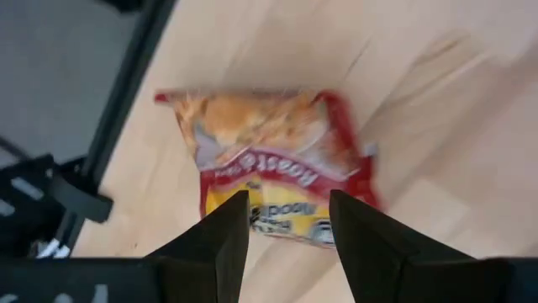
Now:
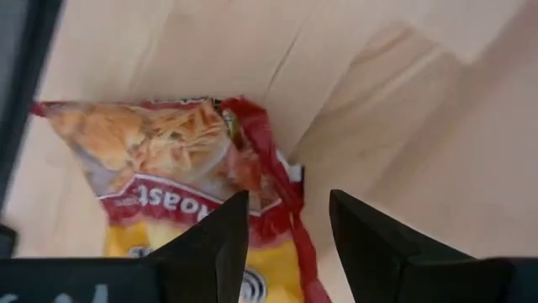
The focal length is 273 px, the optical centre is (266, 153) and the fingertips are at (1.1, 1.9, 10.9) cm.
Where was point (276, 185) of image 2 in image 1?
[353, 158]
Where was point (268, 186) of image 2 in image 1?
[348, 159]
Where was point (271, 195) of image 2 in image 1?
[350, 166]
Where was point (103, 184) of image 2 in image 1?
[210, 156]
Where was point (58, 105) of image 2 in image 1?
[182, 93]
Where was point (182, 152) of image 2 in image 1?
[293, 131]
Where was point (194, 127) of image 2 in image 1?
[300, 112]
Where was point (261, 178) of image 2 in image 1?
[344, 152]
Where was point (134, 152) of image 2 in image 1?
[255, 131]
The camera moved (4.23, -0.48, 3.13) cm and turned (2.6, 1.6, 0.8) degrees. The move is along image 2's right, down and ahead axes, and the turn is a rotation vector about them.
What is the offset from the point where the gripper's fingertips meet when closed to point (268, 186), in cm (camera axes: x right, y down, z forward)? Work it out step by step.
Match in image 1: (348, 159)
Lens distortion: small
Corrected for the turn = (348, 159) rotated by (-2.6, -1.6, -0.8) degrees = (340, 170)
Disparity in x = 340 - 268 = 72 px
Pixels from centre = 340 - 266 = 74 px
Depth = (focal length · move right - pixels from centre · move ahead) / disparity = (273 · 4.23 - 74 · 3.13) / 72 = (1154.79 - 231.62) / 72 = 923.17 / 72 = 12.8 cm
Right of the camera = (x - centre x) · depth / focal length = (268 - 266) · 12.8 / 273 = 0.1 cm
Down from the camera = (y - centre y) · depth / focal length = (186 - 153) · 12.8 / 273 = 1.5 cm
From the fingertips = (right, down, depth) - fingertips = (0.1, 1.5, 12.8) - (1.1, 1.9, 10.9) = (-1.0, -0.4, 1.9) cm
Would closing now pinch that exact spot? no
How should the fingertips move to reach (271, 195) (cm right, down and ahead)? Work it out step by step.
Match in image 1: (350, 166)
Lens distortion: small
Corrected for the turn = (350, 166) rotated by (-2.6, -1.6, -0.8) degrees = (342, 177)
Disparity in x = 342 - 271 = 71 px
Pixels from centre = 342 - 266 = 76 px
Depth = (focal length · move right - pixels from centre · move ahead) / disparity = (273 · 4.23 - 76 · 3.13) / 71 = (1154.79 - 237.88) / 71 = 916.91 / 71 = 12.9 cm
Right of the camera = (x - centre x) · depth / focal length = (271 - 266) · 12.9 / 273 = 0.2 cm
Down from the camera = (y - centre y) · depth / focal length = (195 - 153) · 12.9 / 273 = 2.0 cm
From the fingertips = (right, down, depth) - fingertips = (0.2, 2.0, 12.9) - (1.1, 1.9, 10.9) = (-0.9, 0.1, 2.0) cm
Would closing now pinch that exact spot? no
